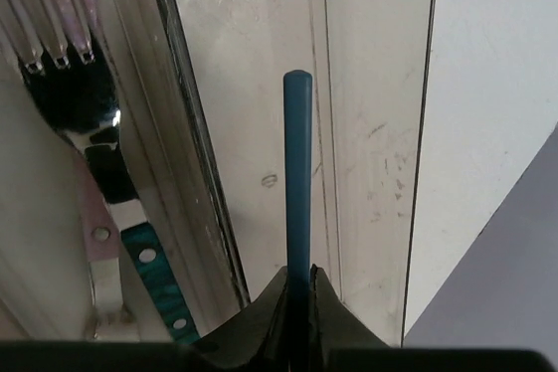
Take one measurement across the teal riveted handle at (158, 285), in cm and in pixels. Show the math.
True span ≈ 1.2 cm
Edges: (148, 291), (174, 278)
Span in the image = √((174 - 148)² + (291 - 278)²) = 29 px
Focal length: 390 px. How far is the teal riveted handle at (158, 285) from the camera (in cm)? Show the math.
Distance = focal length × true span / span in the image = 390 × 1.2 / 29 = 16.1 cm
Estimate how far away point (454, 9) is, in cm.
19.5
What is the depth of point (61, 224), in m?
0.146
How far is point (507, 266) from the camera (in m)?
0.360
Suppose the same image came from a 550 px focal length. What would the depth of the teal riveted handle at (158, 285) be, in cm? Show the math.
Distance = focal length × true span / span in the image = 550 × 1.2 / 29 = 22.8 cm
